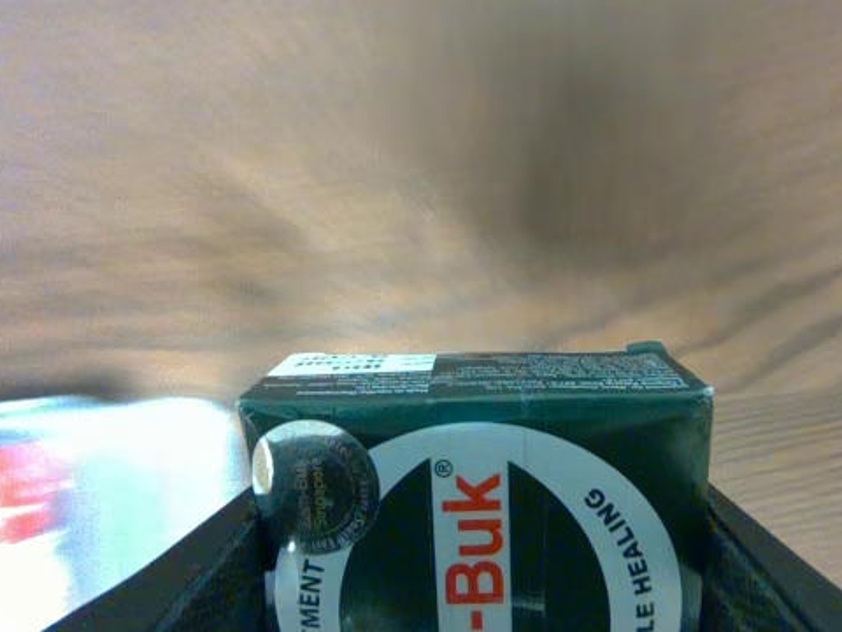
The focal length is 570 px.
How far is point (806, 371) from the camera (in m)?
0.237
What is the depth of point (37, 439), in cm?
23.5
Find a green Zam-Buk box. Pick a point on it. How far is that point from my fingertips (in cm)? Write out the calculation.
Where the fingertips would meet: at (486, 523), depth ≈ 9.5 cm
Green Zam-Buk box: at (521, 525), depth ≈ 7.2 cm
Forward = object depth - fingertip depth = 7.2 - 9.5 = -2.3 cm
Right of the fingertips ≈ 0.5 cm
Down from the fingertips ≈ -0.8 cm
Straight-line distance = √(forward² + right² + down²) = √((-2.3)² + 0.5² + (-0.8)²) = 2.5 cm
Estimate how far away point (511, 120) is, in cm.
24.0
